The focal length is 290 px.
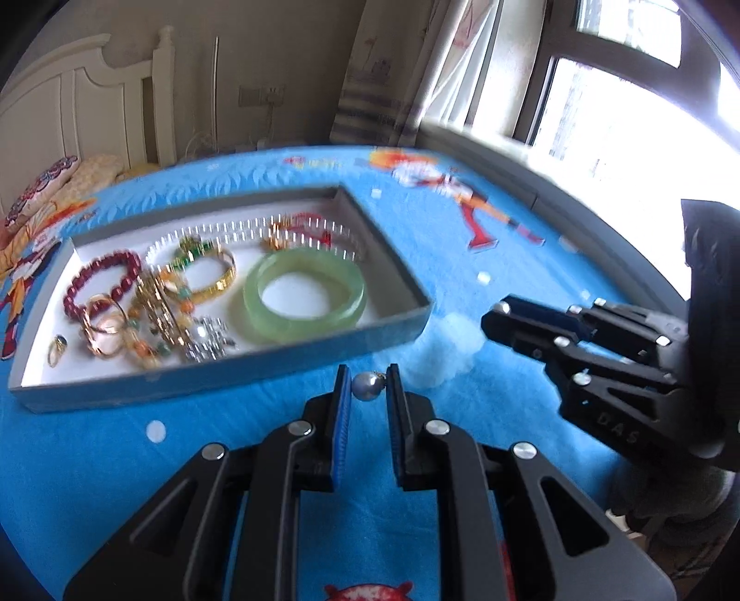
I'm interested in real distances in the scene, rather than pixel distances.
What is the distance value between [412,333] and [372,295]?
0.044 meters

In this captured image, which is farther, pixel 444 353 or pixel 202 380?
pixel 444 353

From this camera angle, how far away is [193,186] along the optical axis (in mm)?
295

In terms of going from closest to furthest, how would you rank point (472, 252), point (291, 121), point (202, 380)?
point (202, 380) < point (472, 252) < point (291, 121)

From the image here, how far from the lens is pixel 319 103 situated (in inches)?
36.22

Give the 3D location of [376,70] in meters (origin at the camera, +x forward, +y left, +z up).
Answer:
(0.641, -0.022, 0.704)

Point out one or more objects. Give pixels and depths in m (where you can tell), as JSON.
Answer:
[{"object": "pearl pendant", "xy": [363, 385], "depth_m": 0.116}, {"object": "curtained window", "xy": [615, 93]}]

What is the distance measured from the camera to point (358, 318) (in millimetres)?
169

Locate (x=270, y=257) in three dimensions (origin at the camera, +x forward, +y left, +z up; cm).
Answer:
(17.9, 6.5, 3.1)

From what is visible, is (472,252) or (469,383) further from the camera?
(472,252)

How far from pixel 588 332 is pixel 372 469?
5.38 inches

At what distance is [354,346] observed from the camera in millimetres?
151

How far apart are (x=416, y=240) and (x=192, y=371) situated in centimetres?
21.9

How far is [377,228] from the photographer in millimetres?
209

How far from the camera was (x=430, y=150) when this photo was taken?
2.050 feet

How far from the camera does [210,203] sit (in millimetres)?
215

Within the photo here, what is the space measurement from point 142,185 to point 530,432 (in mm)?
524

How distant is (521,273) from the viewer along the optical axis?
257mm
